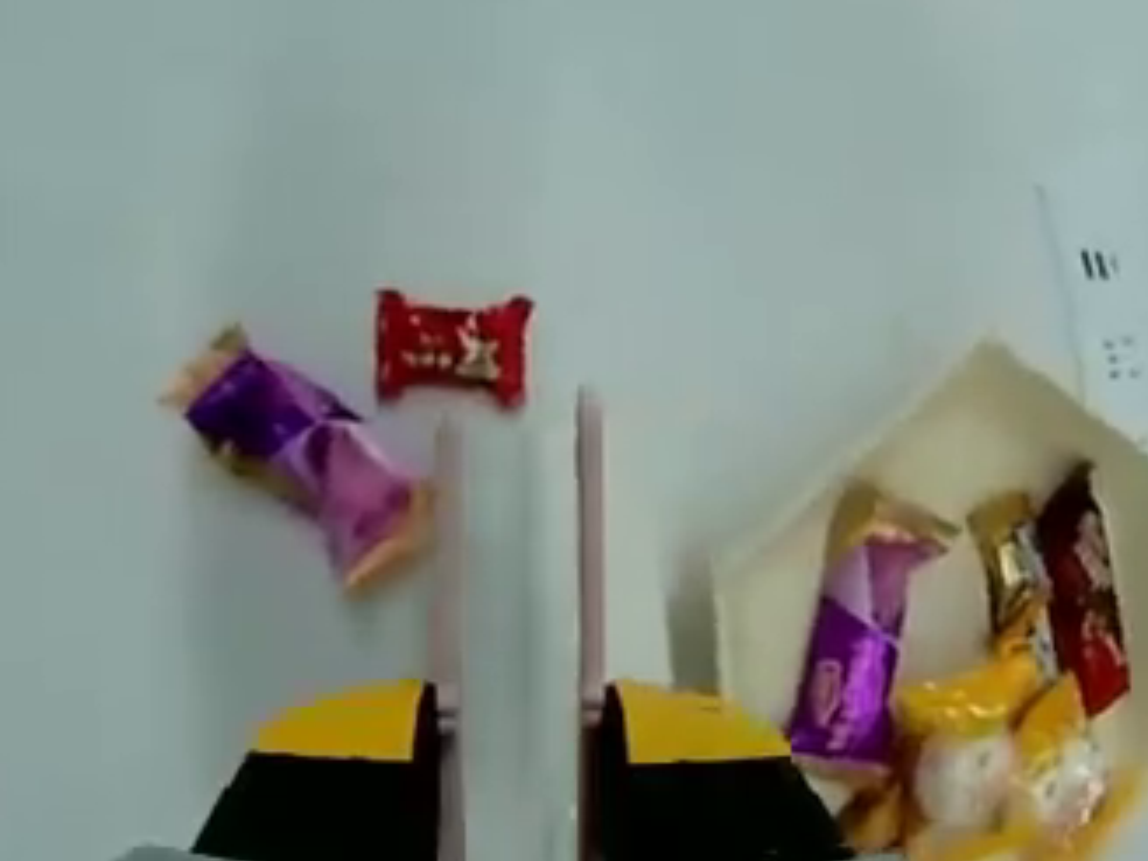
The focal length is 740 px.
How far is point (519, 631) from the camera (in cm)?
19.2
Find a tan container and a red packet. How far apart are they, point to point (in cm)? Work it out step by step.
Tan container: at (995, 428), depth ≈ 20.6 cm
Red packet: at (428, 348), depth ≈ 20.0 cm
Gap across the image ≈ 18.2 cm
Depth gap = 20.6 − 20.0 = 0.6 cm
Distance = √(gap across the image² + depth gap²) = √(18.2² + 0.6²) = 18.2 cm
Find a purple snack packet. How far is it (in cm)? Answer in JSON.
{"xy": [880, 540], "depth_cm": 18.8}
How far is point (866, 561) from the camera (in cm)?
18.6
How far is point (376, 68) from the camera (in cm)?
23.5
